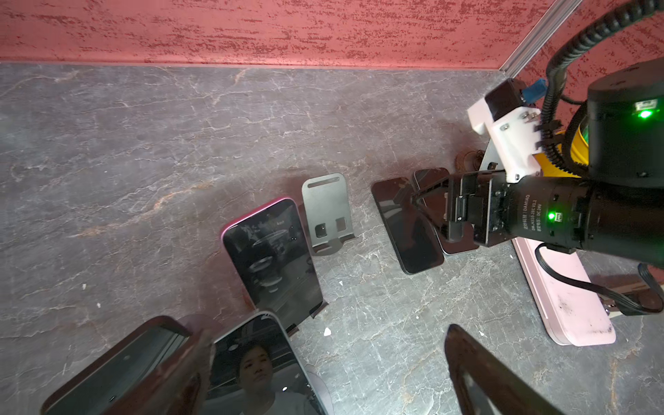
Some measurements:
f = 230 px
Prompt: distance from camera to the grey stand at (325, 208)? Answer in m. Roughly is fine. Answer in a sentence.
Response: Measured from the camera, the grey stand at (325, 208) is 0.28 meters away.

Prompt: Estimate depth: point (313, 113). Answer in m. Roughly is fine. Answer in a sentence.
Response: From the look of it, point (313, 113) is 0.45 meters from the camera.

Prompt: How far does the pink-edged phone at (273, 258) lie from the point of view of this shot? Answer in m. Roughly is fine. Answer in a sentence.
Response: The range from the camera to the pink-edged phone at (273, 258) is 0.22 meters.

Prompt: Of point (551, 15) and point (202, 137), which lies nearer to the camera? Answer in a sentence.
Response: Depth-wise, of point (551, 15) and point (202, 137), the nearer is point (202, 137).

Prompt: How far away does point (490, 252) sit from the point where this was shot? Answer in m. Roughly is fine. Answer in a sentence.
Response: From where the picture was taken, point (490, 252) is about 0.38 meters away.

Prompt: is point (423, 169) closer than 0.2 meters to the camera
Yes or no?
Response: No.

